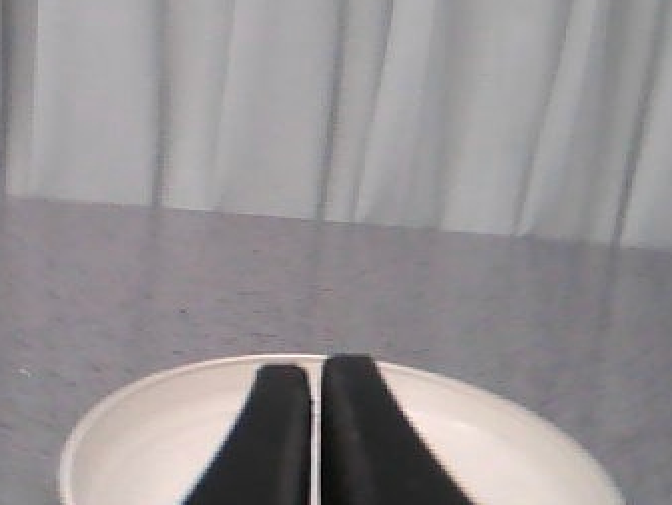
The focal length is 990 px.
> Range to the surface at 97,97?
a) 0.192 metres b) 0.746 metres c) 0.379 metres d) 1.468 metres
b
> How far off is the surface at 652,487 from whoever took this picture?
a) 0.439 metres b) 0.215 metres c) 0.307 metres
a
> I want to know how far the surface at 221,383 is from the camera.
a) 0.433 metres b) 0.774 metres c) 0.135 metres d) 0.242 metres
a
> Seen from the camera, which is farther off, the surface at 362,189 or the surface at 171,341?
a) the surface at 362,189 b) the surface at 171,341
a
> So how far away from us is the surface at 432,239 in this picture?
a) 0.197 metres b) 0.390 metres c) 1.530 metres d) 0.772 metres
d
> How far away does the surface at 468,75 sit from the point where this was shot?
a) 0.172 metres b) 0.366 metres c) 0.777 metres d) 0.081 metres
c
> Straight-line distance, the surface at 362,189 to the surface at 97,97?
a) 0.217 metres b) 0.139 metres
a
